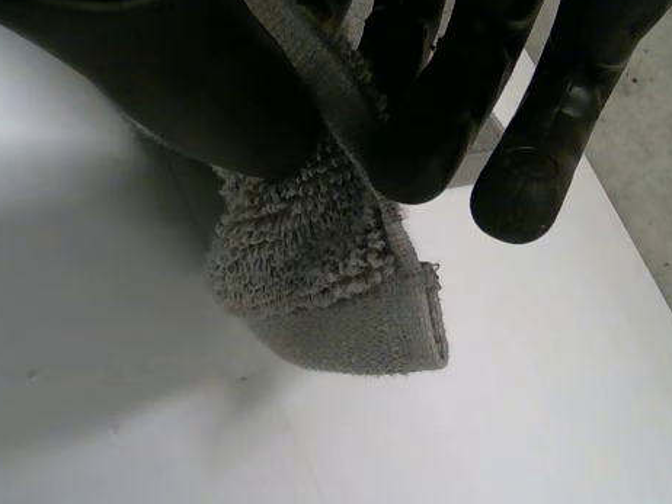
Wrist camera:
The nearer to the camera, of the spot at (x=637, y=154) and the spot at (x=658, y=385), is the spot at (x=658, y=385).
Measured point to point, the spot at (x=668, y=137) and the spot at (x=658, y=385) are 26 cm apart.
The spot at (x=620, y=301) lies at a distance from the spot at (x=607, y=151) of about 19 cm.
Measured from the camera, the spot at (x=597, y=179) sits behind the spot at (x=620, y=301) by 11 cm.
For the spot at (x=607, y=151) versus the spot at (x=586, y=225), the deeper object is the spot at (x=607, y=151).
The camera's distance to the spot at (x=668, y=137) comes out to 58 cm.
